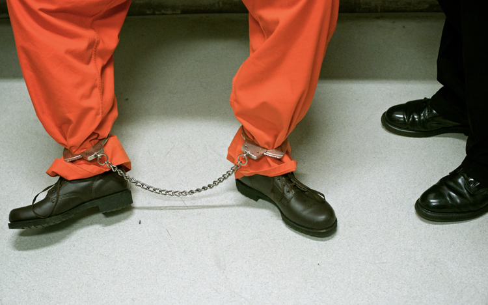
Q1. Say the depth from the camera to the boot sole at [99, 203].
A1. The boot sole at [99, 203] sits about 115.3 cm away.

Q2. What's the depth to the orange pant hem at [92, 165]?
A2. It's about 113.1 cm away.

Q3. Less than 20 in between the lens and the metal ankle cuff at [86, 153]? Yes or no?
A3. no

